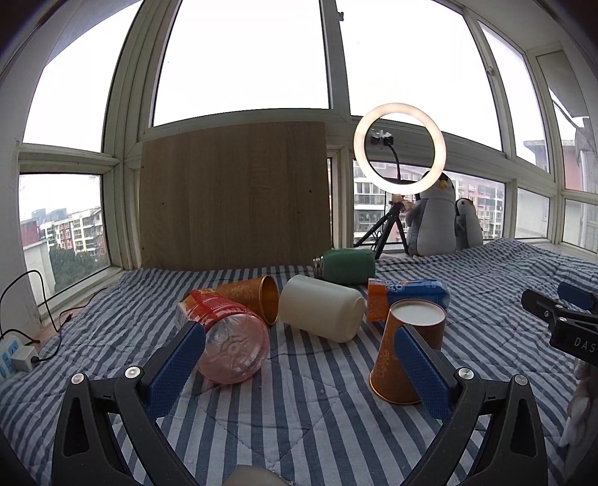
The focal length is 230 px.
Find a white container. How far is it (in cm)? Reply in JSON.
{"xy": [327, 309], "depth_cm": 26.4}
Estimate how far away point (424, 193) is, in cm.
63.8
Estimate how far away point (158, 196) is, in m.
0.55
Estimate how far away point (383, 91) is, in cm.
61.8
